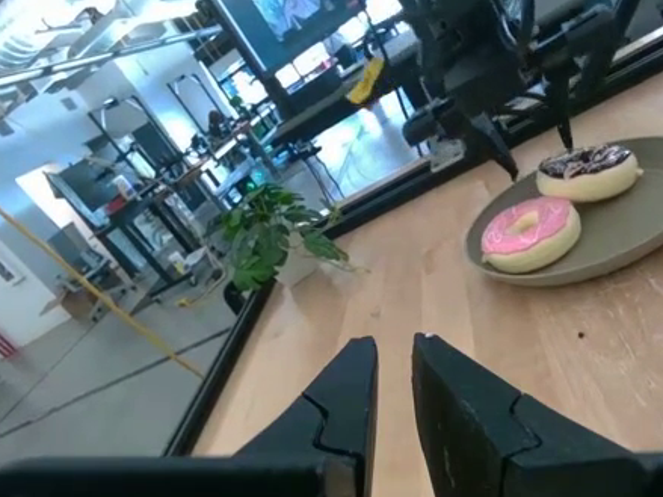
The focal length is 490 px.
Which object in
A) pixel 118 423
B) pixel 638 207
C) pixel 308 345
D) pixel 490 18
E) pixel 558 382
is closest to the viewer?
pixel 558 382

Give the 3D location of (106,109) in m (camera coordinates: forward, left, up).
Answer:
(4.437, 2.013, 1.242)

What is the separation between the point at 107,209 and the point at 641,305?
13.666ft

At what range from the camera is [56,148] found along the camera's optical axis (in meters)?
4.400

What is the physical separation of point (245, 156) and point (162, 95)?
1.021m

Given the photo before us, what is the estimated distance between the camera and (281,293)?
27.70 inches

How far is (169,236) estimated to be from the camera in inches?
161.60

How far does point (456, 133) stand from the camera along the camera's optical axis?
424 mm

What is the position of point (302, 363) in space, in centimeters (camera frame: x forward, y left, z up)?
(50.6, 3.0, -11.9)

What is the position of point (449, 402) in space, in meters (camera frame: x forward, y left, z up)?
(0.077, -0.019, -0.025)

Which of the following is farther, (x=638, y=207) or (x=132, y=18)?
(x=132, y=18)

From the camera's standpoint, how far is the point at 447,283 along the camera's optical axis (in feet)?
1.539

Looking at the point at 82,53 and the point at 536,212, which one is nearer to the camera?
the point at 536,212

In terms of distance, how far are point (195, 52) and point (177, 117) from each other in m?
0.636

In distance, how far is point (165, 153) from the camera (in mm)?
4300

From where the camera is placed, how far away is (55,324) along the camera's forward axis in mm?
4938

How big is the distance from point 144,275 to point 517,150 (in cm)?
393.2

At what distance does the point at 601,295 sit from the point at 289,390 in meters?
0.289

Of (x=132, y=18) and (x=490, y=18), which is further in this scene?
(x=132, y=18)

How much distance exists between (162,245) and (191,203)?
427 mm

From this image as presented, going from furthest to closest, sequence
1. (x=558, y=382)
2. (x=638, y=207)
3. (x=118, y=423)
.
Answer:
(x=118, y=423)
(x=638, y=207)
(x=558, y=382)

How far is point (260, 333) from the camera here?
0.633 m

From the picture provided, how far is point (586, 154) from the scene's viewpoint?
439mm
